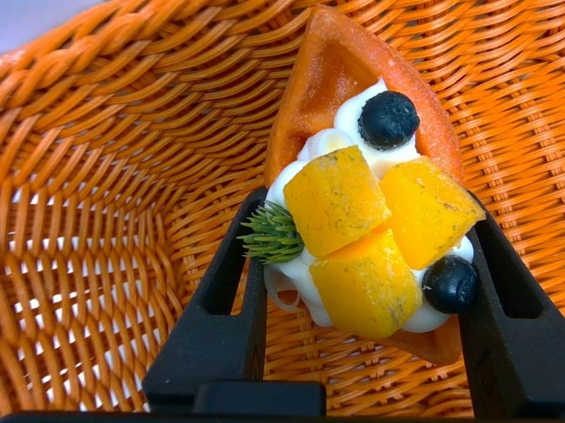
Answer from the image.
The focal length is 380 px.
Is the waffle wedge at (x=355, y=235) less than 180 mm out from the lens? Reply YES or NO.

YES

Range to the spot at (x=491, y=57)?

approximately 141 mm

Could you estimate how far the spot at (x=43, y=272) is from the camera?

approximately 149 mm

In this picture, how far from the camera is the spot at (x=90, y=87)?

approximately 128 mm

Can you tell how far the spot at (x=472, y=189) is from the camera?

approximately 151 mm

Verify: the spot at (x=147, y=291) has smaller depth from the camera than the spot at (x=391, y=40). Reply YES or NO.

NO

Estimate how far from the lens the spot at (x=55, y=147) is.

approximately 144 mm

